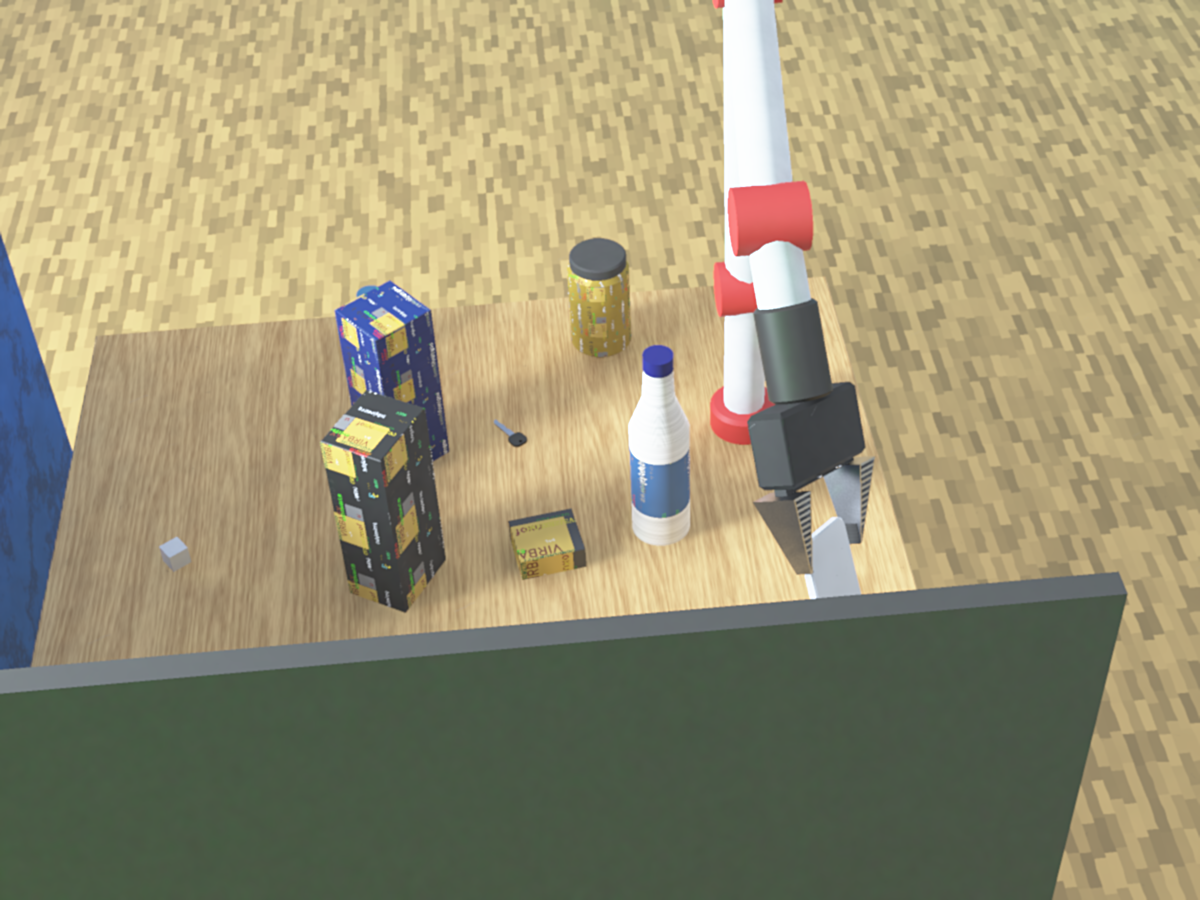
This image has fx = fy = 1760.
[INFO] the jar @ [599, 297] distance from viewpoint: 1.97 m
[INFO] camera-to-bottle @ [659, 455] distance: 1.73 m
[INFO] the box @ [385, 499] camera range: 1.65 m
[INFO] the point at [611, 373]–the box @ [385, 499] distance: 0.45 m
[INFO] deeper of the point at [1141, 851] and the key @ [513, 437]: The point at [1141, 851]
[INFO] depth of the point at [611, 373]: 2.02 m
